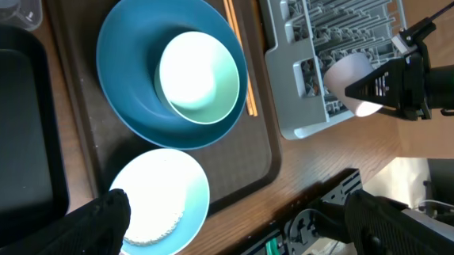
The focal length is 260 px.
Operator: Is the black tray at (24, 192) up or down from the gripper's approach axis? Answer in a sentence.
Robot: Go down.
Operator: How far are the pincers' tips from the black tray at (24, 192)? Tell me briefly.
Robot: Around 25.6 centimetres, I'd say.
